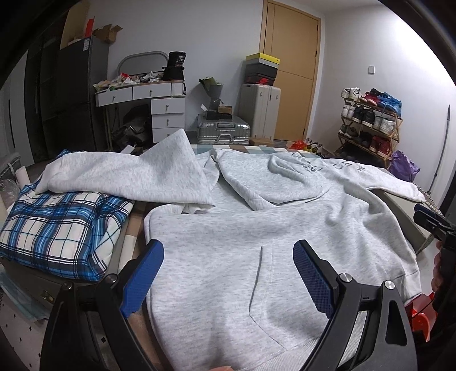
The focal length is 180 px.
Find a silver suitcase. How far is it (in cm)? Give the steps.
Position in the image: (222, 131)
Endpoints: (197, 128), (250, 129)
Span in pixels = √((250 - 197)² + (129 - 128)²) = 53 px
Actual span ≈ 44.2 cm
Depth = focal length × actual span / span in pixels = 180 × 44.2 / 53 = 150.1 cm
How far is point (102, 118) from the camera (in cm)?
134.7
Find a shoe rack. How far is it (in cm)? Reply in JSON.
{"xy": [370, 123], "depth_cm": 96.9}
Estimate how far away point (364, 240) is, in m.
0.21
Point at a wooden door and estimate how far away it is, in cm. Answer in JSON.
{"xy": [288, 71], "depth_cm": 167.1}
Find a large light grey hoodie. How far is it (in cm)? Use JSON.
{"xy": [256, 234], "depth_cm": 23.4}
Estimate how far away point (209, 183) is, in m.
0.35
